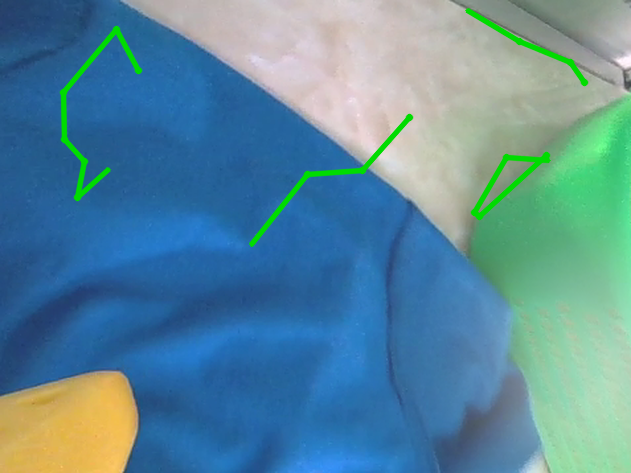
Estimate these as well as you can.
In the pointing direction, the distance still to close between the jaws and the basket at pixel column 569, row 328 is 4.4 inches.
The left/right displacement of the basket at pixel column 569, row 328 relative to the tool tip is 3.0 inches to the right.
